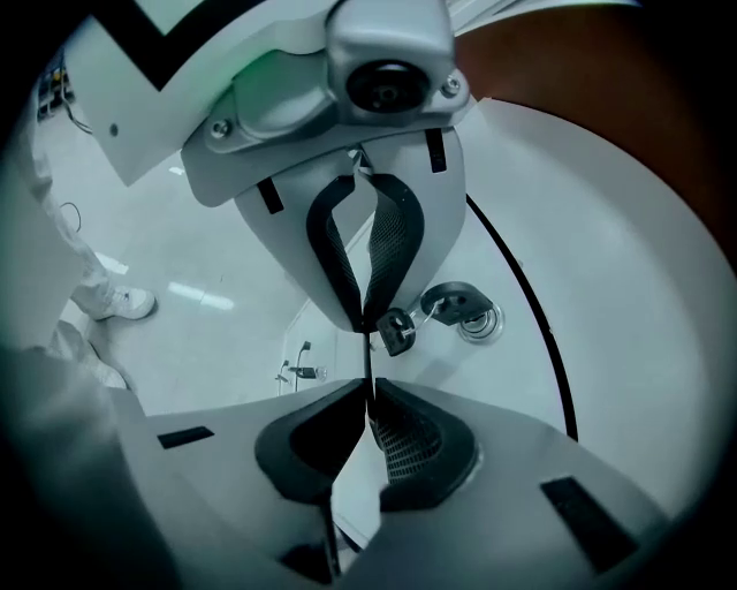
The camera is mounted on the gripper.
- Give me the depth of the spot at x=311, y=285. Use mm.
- 107 mm
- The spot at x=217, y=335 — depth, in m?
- 0.490 m
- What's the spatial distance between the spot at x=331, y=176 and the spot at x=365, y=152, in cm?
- 1.9 cm
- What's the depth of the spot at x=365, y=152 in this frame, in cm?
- 6.5 cm
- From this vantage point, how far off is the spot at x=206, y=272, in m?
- 0.537 m
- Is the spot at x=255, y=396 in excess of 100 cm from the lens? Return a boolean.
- false
